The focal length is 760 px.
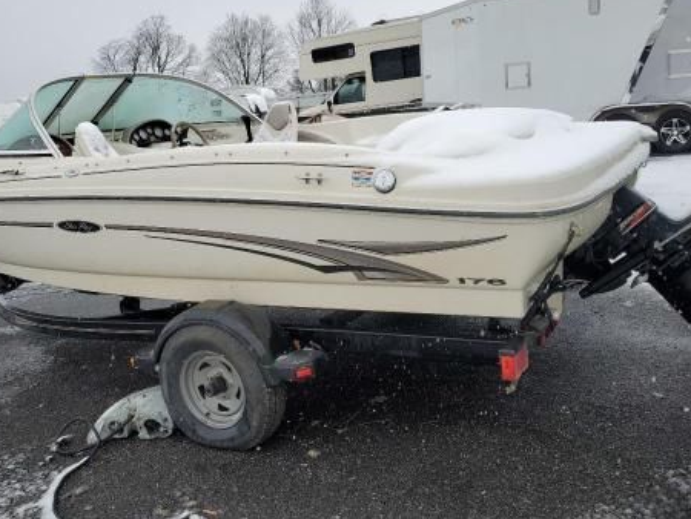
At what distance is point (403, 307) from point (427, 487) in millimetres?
719

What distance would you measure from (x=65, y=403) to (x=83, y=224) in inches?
43.1

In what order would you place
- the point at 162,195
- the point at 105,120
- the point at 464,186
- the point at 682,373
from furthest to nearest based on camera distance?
1. the point at 105,120
2. the point at 682,373
3. the point at 162,195
4. the point at 464,186

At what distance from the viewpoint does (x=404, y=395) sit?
3.93 meters

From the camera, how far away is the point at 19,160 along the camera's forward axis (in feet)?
13.4

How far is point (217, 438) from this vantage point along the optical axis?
3.40 m

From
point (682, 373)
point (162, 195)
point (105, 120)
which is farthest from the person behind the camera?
point (105, 120)

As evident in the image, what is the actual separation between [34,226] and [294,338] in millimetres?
1559

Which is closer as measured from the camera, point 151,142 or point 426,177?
point 426,177

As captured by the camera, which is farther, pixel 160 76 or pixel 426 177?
pixel 160 76

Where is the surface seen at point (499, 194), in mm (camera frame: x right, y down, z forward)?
(550, -233, 2693)

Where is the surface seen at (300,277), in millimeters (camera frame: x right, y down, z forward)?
(-192, 75, 3207)

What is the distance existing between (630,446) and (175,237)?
2173mm

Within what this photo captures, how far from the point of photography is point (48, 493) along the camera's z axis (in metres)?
3.15

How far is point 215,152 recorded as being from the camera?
3.22 meters

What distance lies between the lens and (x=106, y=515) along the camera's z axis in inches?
117

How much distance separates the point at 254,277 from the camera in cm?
332

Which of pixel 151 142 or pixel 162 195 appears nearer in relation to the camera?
pixel 162 195

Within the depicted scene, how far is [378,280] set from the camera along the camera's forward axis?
3.05m

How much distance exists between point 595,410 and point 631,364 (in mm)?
681

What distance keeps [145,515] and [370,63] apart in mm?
12952

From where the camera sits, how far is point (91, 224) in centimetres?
365

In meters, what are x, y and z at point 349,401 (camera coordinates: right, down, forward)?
(0.02, 0.73, 3.90)
